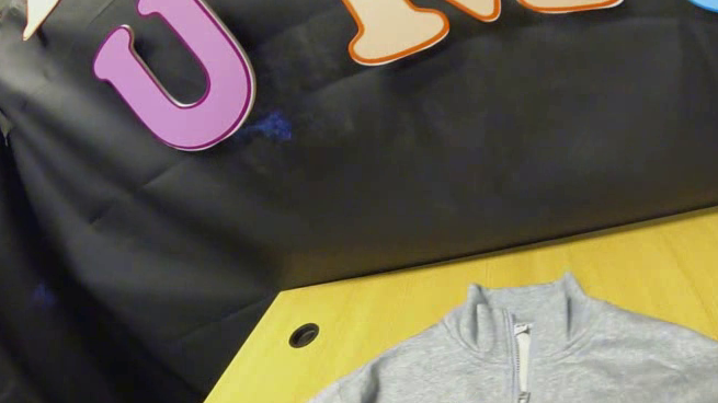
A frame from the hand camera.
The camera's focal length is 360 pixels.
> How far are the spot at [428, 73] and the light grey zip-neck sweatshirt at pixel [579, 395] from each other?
41 cm
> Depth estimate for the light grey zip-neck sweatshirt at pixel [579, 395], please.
21 cm
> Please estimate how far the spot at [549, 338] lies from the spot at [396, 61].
38 cm
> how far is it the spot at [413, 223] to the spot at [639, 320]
33 cm
